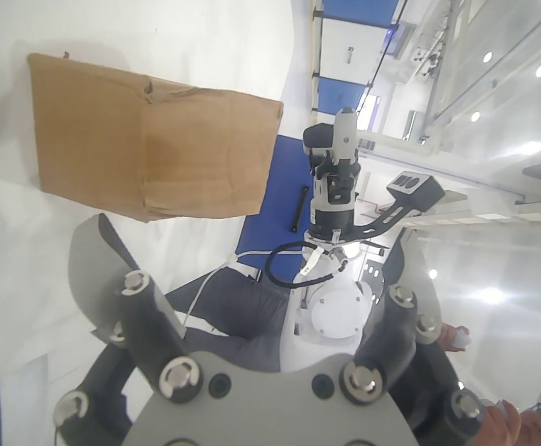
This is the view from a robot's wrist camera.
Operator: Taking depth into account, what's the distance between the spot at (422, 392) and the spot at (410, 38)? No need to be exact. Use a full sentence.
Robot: The vector from the spot at (422, 392) to the spot at (410, 38) has a length of 22 ft.
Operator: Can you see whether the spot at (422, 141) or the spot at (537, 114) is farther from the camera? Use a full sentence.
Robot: In terms of distance to the camera, between the spot at (422, 141) and the spot at (537, 114) the larger belongs to the spot at (422, 141).
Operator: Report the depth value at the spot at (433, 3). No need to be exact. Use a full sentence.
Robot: The depth of the spot at (433, 3) is 14 ft.
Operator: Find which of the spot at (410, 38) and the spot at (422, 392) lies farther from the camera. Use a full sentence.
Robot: When the spot at (410, 38) and the spot at (422, 392) are compared by camera distance, the farther is the spot at (410, 38).
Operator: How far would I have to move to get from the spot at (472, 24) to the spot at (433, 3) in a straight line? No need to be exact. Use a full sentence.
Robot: From the spot at (472, 24) to the spot at (433, 3) it is 4 ft.
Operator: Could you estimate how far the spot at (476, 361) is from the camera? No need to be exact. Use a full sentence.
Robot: The depth of the spot at (476, 361) is 15 ft.
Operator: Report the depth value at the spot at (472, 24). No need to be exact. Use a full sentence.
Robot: The depth of the spot at (472, 24) is 15 ft.
